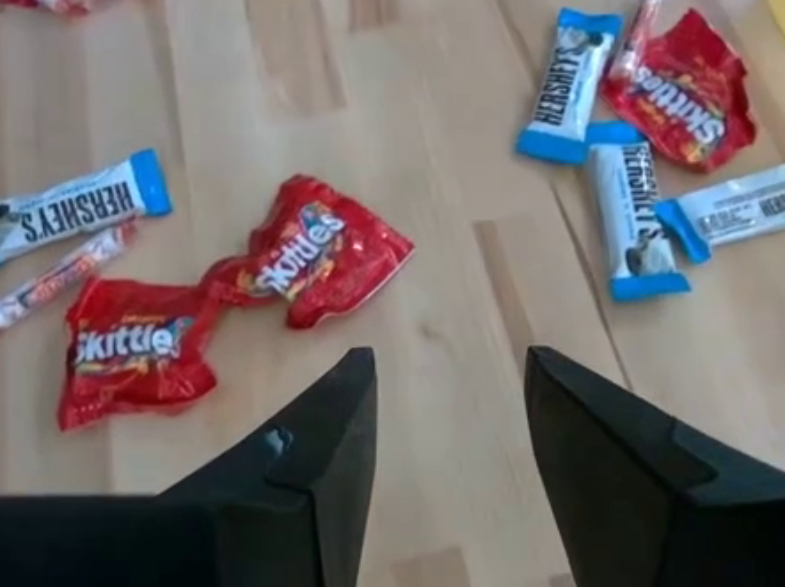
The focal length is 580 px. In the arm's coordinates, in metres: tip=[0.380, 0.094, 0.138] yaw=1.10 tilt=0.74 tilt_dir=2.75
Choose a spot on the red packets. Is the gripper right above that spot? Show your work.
Red packets: at (311, 245)
Going straight down, the gripper lands at: (458, 450)
Error right in the picture ≈ -0.064 m
Error up in the picture ≈ 0.088 m
Picture right, in the arm's axes = (cos(yaw), sin(yaw)) = (cos(1.10), sin(1.10)) = (0.454, 0.891)
Picture up, in the arm's axes = (-sin(yaw), cos(yaw)) = (-0.891, 0.454)
Move = error right × picture right + error up × picture up = -0.064 × (0.454, 0.891) + 0.088 × (-0.891, 0.454) = (-0.107, -0.017) m
Target = tip + move = (0.380, 0.094) + (-0.107, -0.017) = (0.273, 0.077) m
Length of the move = √((-0.107)² + (-0.017)²) = 0.108 m
Lined up (within 0.02 m)? 0.108 ≥ 0.02, so no
